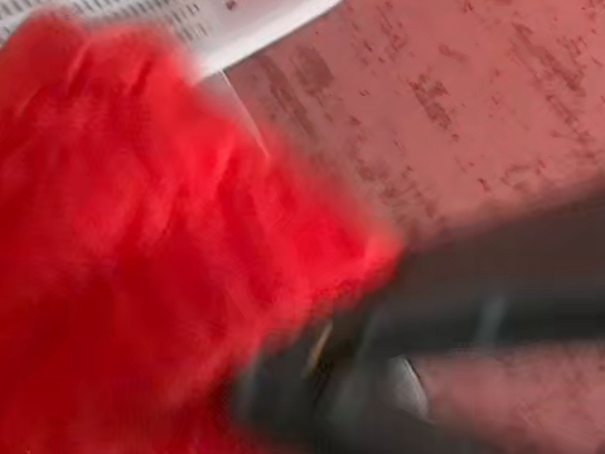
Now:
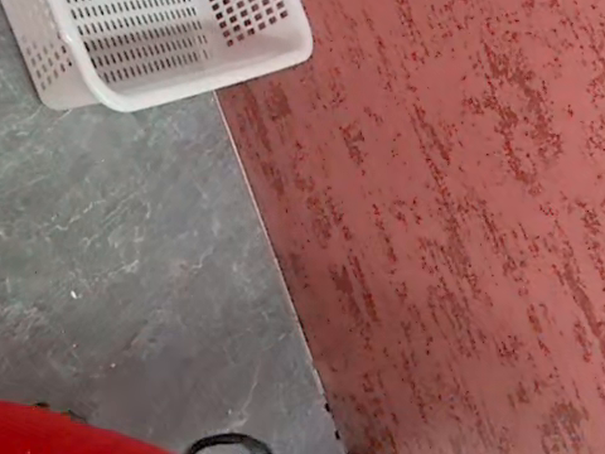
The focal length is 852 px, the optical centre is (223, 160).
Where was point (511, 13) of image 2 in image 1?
out of view
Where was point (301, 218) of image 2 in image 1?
[378, 220]
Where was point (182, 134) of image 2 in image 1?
hidden
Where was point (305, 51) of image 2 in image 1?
out of view
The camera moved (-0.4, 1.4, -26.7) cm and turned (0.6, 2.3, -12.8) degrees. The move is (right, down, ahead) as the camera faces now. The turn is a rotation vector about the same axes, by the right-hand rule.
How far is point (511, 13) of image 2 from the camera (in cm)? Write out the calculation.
Same point in image 1: out of view, so can't triangulate
Depth ≈ 79.4 cm
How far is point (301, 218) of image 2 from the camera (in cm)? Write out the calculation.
Same point in image 1: (378, 220)
Lens distortion: small
Without the rotation = (378, 220) rotated by (-0.6, -2.3, 12.8) degrees = (325, 257)
Disparity in y = 257 − 218 = 39 px
Pixels from centre = 257 − 160 = 97 px
Depth = (focal length × move down − pixels from centre × move ahead) ÷ disparity = (852 × 1.4 − 97 × (-26.7)) ÷ 39 = (1192.8 − (-2589.9)) ÷ 39 = 3782.7 ÷ 39 = 97.0 cm
